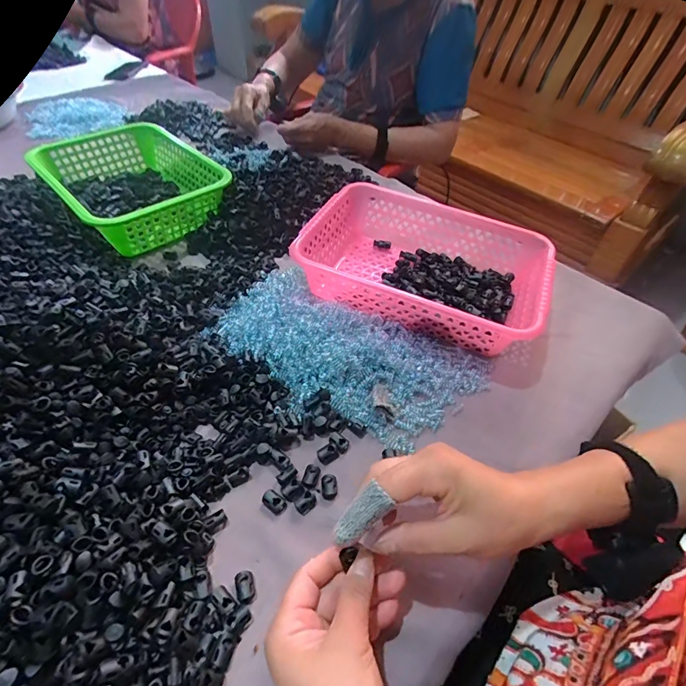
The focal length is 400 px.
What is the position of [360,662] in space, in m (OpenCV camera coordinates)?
(0.010, 0.182, 0.226)

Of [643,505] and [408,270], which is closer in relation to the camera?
[643,505]

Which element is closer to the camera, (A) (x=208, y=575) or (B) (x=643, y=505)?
(B) (x=643, y=505)

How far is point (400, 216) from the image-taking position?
0.62 m

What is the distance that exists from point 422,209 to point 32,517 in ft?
1.85

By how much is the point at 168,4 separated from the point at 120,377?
2104mm

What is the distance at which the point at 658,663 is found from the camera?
19.8 cm

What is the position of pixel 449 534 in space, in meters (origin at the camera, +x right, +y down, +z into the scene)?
(0.070, 0.125, 0.260)

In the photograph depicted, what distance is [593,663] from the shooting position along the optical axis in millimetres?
261

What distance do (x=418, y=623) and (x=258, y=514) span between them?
0.511 feet

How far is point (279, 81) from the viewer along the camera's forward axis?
104.3 cm

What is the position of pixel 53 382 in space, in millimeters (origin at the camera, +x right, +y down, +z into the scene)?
(-267, 37, 367)

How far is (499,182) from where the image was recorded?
1375 mm

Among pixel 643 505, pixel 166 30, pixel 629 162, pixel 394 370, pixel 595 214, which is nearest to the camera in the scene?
pixel 643 505

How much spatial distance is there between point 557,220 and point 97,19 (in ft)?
6.02

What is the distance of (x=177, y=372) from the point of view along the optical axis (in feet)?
1.36

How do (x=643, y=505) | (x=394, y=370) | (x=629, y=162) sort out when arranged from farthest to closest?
(x=629, y=162), (x=394, y=370), (x=643, y=505)

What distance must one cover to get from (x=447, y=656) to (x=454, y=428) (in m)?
0.20

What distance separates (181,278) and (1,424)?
0.28m

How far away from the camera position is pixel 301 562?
1.074 feet

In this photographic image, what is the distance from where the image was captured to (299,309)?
486mm

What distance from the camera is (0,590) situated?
0.27 metres

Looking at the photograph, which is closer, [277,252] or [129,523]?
[129,523]
